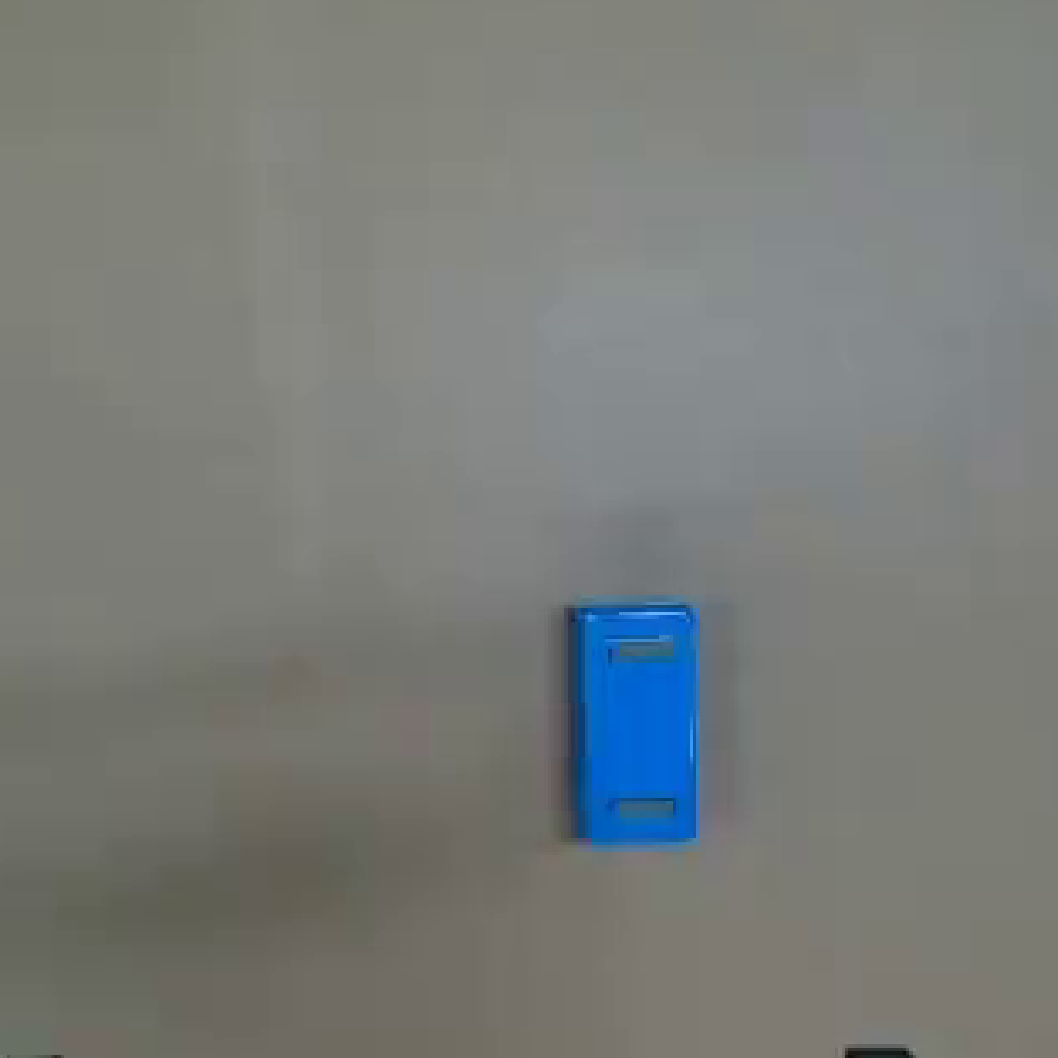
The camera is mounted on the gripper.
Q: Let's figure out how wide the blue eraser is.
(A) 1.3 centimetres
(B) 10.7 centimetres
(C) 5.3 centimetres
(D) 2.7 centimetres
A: (C) 5.3 centimetres
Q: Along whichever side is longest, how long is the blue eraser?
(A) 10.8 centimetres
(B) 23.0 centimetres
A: (A) 10.8 centimetres
